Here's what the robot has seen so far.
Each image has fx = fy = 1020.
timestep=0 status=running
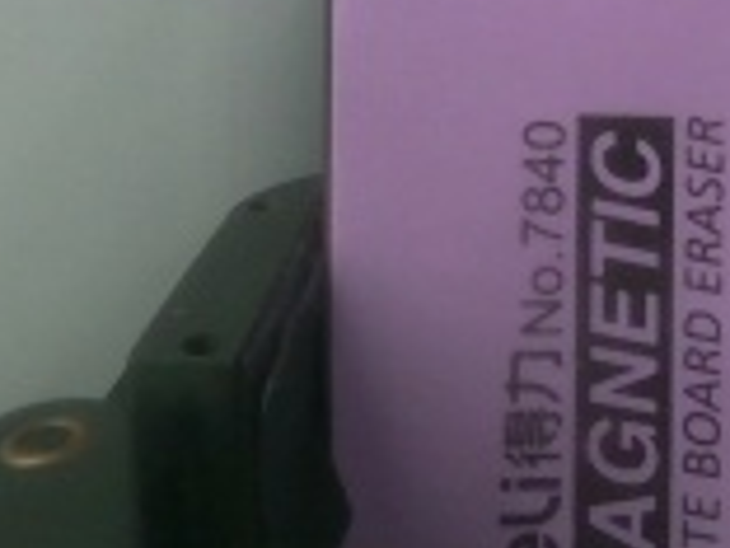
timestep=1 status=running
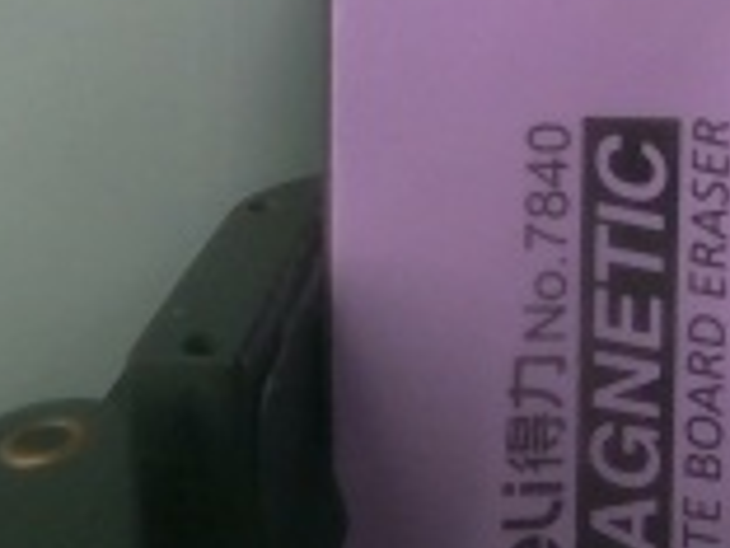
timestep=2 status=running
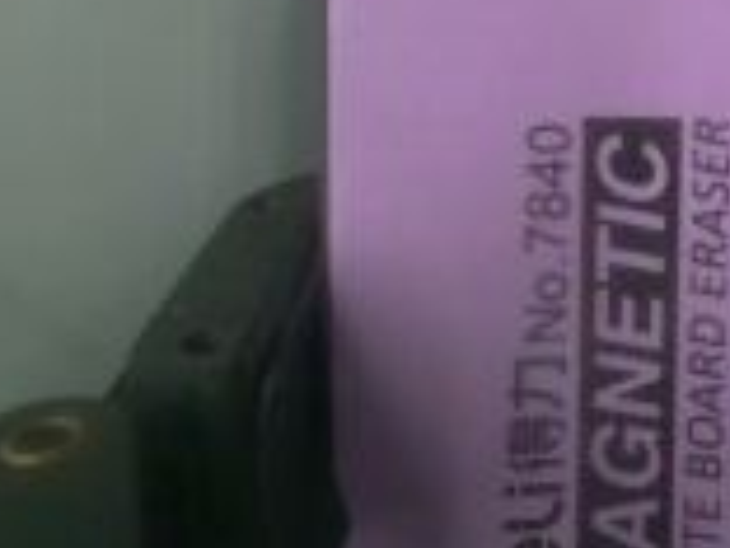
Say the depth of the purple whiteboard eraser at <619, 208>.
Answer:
About 0.076 meters.
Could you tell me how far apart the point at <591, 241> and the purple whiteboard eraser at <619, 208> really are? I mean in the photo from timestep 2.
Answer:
About 0.003 meters.
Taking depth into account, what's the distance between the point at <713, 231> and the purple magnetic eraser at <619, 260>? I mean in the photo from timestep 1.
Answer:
About 0.008 meters.
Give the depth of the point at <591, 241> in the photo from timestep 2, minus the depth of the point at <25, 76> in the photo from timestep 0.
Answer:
-0.041 meters.
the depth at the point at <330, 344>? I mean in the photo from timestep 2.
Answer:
About 0.078 meters.
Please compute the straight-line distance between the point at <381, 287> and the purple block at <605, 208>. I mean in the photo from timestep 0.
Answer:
About 0.020 meters.
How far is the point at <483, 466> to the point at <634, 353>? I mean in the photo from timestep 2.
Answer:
About 0.014 meters.
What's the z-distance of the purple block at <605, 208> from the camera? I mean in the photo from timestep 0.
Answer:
About 0.082 meters.
